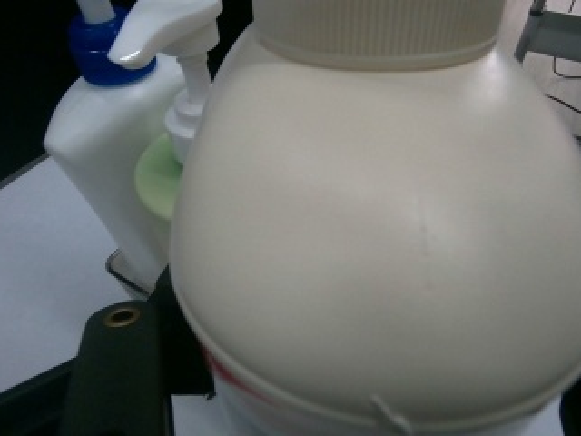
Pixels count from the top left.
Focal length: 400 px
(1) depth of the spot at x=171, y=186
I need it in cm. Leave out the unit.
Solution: 17.7
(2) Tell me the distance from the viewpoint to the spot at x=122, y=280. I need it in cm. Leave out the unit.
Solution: 28.2
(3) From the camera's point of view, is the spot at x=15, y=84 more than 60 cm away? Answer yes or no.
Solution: yes
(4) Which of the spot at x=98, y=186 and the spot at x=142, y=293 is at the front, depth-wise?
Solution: spot at x=98, y=186
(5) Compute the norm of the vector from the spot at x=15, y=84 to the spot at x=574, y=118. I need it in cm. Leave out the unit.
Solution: 191.0
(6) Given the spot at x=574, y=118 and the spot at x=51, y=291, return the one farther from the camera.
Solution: spot at x=574, y=118
